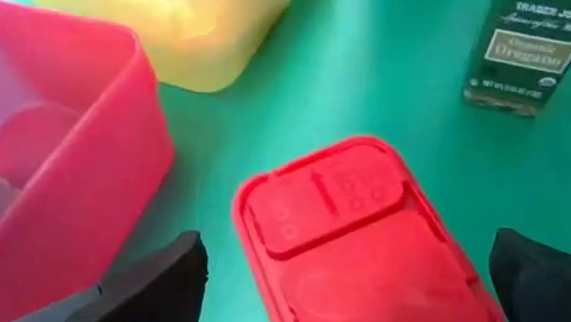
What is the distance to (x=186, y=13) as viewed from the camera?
18.4 cm

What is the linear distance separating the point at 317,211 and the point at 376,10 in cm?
22.3

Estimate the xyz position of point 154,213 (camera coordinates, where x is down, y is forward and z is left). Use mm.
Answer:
(27, 206, 65)

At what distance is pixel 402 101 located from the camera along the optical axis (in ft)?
0.76

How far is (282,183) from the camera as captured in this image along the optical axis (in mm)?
103

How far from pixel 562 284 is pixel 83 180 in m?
0.15

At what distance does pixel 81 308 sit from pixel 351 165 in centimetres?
6.7

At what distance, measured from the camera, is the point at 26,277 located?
5.56 inches

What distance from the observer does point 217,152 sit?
222mm

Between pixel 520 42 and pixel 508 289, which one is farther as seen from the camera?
pixel 520 42

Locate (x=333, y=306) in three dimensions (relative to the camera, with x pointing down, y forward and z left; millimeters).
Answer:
(31, 85, -10)

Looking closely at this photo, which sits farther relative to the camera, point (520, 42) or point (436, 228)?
point (520, 42)

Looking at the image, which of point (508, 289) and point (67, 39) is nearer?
point (508, 289)

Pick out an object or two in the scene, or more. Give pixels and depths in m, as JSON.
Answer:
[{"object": "pink block", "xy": [364, 264], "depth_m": 0.089}]

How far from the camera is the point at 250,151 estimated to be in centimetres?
22.0

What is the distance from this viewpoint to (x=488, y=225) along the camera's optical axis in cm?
18.3

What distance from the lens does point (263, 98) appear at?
24.1cm

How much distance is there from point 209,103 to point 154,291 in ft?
0.58
